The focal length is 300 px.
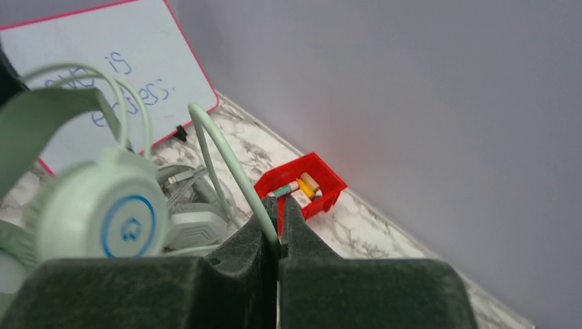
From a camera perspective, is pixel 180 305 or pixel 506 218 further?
pixel 506 218

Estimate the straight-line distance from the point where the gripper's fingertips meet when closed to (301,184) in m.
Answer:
0.563

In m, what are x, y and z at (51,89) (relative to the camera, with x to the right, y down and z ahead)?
(-0.222, -0.071, 0.271)

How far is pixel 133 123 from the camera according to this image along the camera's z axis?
0.651 metres

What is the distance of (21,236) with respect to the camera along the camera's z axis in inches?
10.08

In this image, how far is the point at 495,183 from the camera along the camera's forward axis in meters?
0.526

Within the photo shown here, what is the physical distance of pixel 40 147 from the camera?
0.298 metres

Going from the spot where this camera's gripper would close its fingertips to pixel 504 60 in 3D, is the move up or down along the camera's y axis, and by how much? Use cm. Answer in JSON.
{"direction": "up", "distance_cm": 17.4}

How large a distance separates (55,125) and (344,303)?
374mm

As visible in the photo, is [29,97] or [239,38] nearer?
[29,97]

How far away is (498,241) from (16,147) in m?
0.748

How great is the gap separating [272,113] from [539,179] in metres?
0.595

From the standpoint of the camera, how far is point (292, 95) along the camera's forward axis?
2.427 ft

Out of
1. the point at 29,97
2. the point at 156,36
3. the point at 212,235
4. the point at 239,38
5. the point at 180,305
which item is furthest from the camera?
the point at 239,38

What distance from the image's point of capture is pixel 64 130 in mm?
560

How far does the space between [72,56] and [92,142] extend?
17.0 centimetres

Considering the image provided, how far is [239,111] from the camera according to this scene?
0.875m

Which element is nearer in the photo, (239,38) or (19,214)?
(19,214)

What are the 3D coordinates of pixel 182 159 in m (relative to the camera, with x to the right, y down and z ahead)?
(-0.263, -0.017, 0.708)

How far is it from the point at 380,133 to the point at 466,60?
0.212m

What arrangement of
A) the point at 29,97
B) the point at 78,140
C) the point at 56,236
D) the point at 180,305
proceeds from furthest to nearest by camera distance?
the point at 78,140, the point at 29,97, the point at 56,236, the point at 180,305

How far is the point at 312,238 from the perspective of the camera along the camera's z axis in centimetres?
9.3

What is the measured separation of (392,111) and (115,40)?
0.602 m

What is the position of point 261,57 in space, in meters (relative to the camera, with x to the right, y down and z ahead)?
(-0.079, -0.273, 0.742)

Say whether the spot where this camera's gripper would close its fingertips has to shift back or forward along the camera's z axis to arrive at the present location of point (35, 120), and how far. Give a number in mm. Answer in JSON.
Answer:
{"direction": "forward", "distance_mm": 137}

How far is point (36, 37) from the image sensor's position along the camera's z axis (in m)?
0.537

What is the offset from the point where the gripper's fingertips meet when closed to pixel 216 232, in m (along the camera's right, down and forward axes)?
(-0.129, 0.097, 0.374)
